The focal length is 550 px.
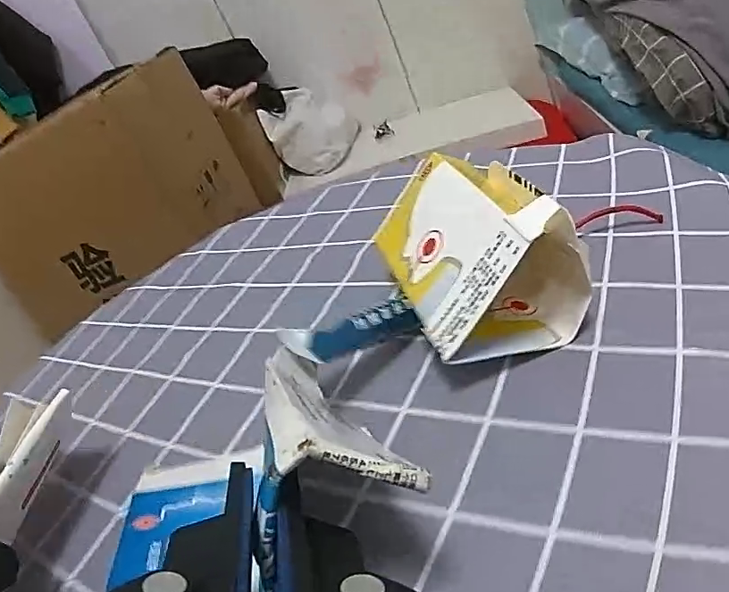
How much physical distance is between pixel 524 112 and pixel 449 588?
124.9cm

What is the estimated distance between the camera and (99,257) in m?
0.914

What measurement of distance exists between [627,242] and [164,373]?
0.243 metres

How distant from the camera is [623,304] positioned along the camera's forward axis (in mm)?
208

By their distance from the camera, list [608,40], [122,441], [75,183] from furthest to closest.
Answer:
1. [608,40]
2. [75,183]
3. [122,441]

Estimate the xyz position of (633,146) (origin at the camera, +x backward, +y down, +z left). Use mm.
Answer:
(-295, -90, -164)

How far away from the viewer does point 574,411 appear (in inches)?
6.99

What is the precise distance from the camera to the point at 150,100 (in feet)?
2.782

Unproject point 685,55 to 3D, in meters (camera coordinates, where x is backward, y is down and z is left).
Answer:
(-0.744, -0.403, -0.553)

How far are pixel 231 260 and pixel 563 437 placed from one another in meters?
0.253

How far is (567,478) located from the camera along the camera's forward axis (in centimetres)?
15.8

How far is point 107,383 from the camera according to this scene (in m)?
0.291

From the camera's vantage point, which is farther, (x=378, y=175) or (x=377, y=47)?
(x=377, y=47)

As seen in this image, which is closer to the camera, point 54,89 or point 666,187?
point 666,187

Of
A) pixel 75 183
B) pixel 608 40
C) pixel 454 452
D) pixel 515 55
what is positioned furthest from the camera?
pixel 515 55

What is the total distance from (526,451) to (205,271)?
0.841 feet

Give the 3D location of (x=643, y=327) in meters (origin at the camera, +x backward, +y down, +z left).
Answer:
(-0.195, 0.010, -0.109)

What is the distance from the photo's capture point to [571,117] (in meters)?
1.286

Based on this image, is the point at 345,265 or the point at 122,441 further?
the point at 345,265

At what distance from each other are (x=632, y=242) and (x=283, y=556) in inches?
8.50

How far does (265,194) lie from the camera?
4.168ft

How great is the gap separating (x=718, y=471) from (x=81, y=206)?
94.9cm

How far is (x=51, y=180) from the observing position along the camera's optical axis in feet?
2.671
